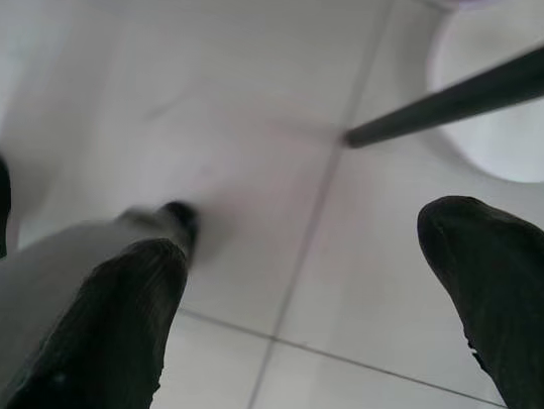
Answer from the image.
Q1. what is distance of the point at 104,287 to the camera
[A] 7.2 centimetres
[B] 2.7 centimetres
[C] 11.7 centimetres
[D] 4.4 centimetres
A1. A

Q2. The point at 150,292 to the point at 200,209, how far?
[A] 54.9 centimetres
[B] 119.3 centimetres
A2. A

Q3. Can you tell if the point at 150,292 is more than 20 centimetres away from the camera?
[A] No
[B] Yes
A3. A

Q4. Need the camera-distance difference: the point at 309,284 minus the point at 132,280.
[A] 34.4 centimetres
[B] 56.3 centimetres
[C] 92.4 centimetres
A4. B

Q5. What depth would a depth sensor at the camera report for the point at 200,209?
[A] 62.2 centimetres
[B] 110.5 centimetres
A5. A

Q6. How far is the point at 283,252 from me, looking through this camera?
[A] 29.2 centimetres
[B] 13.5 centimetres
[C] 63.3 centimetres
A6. C

